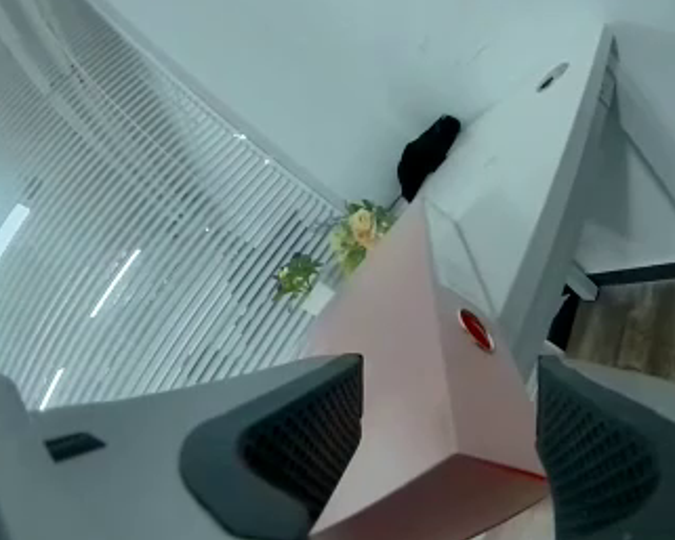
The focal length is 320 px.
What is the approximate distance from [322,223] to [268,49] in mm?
510

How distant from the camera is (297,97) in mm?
788

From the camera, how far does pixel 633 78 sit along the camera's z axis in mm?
302

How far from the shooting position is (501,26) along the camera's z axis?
15.63 inches

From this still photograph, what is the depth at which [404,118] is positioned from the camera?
2.590 ft

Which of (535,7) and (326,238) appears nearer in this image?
(535,7)

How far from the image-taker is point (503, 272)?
0.219 m

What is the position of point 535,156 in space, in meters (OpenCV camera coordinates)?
(0.202, -0.115, 0.271)

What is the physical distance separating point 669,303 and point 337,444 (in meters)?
1.044

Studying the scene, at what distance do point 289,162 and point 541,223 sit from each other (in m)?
0.677

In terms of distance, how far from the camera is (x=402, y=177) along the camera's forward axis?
78.0cm

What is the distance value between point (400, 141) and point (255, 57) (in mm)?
467

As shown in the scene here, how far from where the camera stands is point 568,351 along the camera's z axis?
2.971 feet

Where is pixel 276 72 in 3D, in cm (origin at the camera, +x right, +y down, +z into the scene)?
(-19.3, -51.5, 78.0)

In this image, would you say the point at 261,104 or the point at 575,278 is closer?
the point at 261,104

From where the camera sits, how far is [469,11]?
1.351ft

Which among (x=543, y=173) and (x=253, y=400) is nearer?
(x=253, y=400)

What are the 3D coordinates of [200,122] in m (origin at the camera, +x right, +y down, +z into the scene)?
(-0.377, -0.363, 0.797)

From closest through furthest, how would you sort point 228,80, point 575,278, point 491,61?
1. point 491,61
2. point 228,80
3. point 575,278

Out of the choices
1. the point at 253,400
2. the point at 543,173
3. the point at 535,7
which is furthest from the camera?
the point at 535,7

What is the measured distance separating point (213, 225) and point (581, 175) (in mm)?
766

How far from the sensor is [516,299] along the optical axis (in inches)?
7.88

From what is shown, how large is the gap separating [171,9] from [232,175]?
0.535 meters
